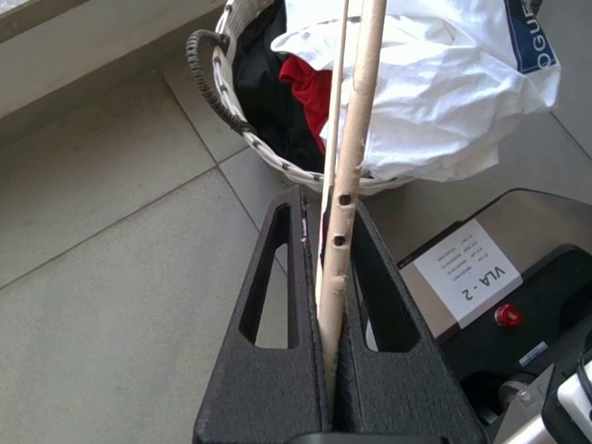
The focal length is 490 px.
Tell me the distance from the viewpoint to the red cloth. Report lengths in cm.
I'd say 57.7 cm.

Point to the basket, then give the depth in cm.
column 220, row 74, 57.9 cm

